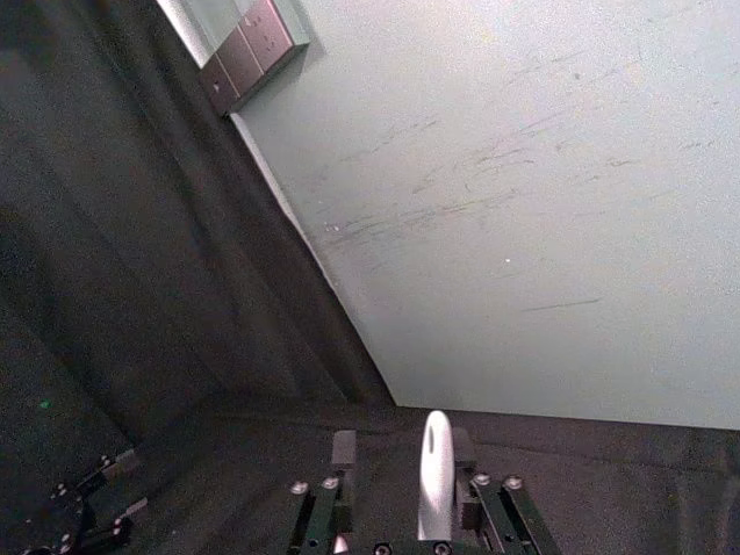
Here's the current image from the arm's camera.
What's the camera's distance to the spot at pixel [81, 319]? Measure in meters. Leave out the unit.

0.829

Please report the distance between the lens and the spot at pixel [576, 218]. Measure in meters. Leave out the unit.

0.623

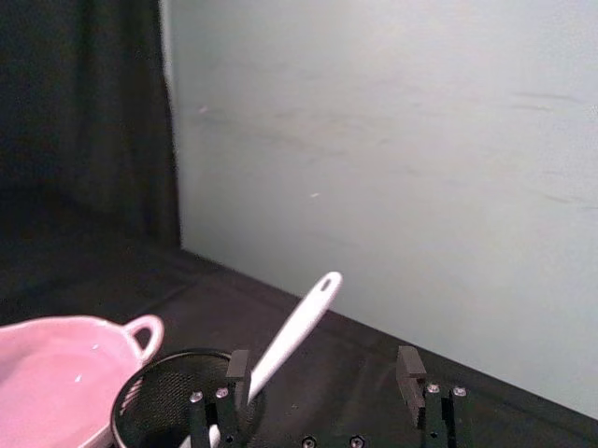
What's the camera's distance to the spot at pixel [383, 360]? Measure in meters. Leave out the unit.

0.403

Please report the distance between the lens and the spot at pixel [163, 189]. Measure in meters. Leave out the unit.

0.972

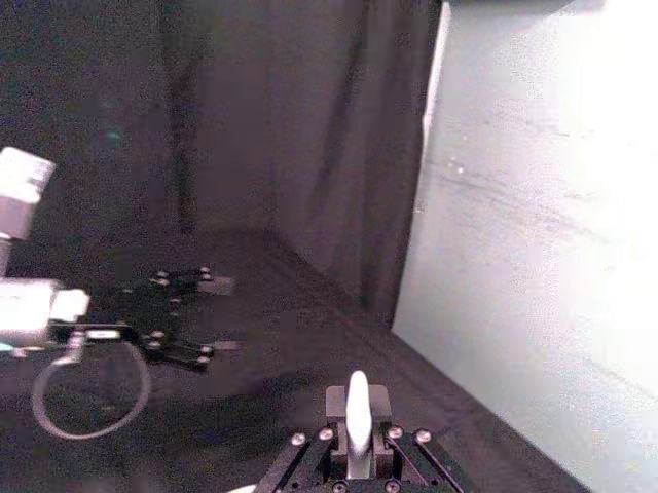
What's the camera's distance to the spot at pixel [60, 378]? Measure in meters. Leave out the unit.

0.436

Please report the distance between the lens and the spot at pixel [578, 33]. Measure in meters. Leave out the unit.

0.591

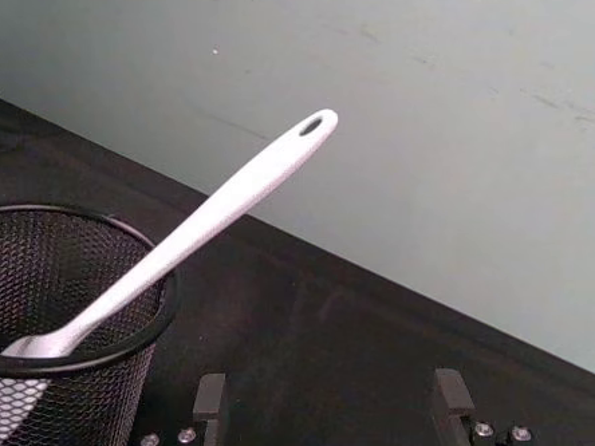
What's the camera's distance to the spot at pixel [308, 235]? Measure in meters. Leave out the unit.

0.799

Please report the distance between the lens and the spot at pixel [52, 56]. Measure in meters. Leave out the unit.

0.811

